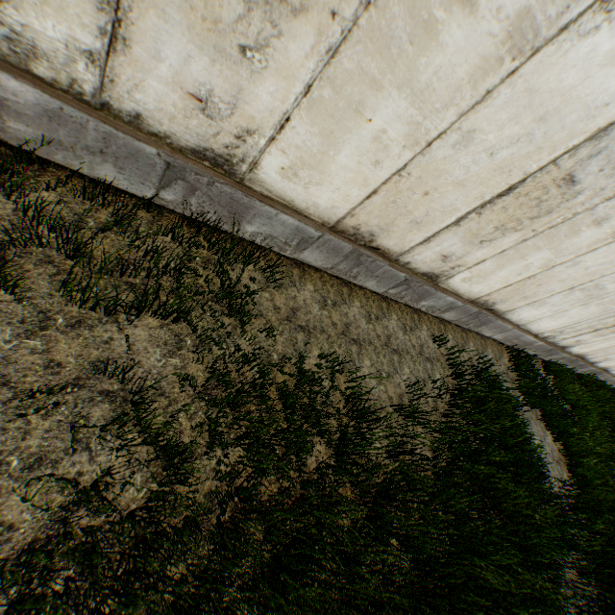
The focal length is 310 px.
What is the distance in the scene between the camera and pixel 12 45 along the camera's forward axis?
6.59 ft

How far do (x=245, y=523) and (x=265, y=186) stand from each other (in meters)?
3.05

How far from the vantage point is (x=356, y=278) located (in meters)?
4.81

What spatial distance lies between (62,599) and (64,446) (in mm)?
848

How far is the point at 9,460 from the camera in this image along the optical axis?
1946 mm

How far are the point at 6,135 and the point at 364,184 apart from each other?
10.2 feet

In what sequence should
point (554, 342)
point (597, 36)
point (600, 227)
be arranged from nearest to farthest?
1. point (597, 36)
2. point (600, 227)
3. point (554, 342)

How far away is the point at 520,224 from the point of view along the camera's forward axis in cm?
401

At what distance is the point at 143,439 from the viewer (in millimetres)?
2381

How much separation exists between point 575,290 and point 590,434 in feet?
22.0

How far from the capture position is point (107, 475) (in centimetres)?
207

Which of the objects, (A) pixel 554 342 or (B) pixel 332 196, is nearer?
(B) pixel 332 196

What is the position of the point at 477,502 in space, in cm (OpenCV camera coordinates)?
(246, 282, 446)

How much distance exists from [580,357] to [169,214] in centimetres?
1343

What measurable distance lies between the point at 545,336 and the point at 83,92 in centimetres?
1031

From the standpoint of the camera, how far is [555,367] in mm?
10305

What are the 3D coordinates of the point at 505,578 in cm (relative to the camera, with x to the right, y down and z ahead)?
(251, 343, 388)

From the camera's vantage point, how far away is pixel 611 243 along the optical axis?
4.56 meters

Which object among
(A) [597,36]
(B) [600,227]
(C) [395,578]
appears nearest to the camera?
(A) [597,36]

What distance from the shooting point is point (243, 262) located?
3.80 m

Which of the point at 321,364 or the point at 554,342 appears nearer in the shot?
the point at 321,364

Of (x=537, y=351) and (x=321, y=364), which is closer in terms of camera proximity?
(x=321, y=364)

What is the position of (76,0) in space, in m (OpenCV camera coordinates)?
(-1.39, -1.84, 1.85)
